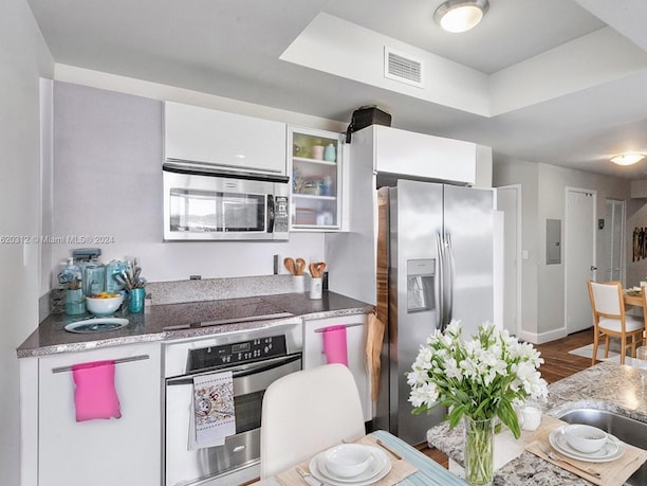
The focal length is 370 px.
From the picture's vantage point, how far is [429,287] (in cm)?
257

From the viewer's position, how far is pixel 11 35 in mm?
1389

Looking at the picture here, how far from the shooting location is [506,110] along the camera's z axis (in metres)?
2.82

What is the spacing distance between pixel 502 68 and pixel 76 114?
9.52 feet

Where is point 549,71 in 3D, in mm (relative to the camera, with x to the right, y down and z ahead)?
(1572, -1193, 2552)

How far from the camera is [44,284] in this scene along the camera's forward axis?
197cm

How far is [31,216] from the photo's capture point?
1679 millimetres

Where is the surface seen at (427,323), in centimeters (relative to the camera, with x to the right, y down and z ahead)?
(71, 55, 252)

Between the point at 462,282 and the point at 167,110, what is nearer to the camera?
the point at 167,110

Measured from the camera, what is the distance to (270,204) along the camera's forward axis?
2.42 meters

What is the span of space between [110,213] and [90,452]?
1.22 meters

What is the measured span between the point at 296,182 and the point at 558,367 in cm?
359

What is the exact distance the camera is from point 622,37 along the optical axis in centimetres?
222

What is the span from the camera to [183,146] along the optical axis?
216 centimetres

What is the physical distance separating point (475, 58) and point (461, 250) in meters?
1.38

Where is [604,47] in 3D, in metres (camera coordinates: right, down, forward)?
(1.75, -1.22, 2.29)

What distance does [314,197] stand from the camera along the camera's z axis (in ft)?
8.83

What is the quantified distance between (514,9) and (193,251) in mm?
2442

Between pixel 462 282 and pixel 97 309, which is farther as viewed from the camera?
pixel 462 282

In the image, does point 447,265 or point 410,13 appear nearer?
point 410,13

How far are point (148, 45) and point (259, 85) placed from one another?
0.71 meters
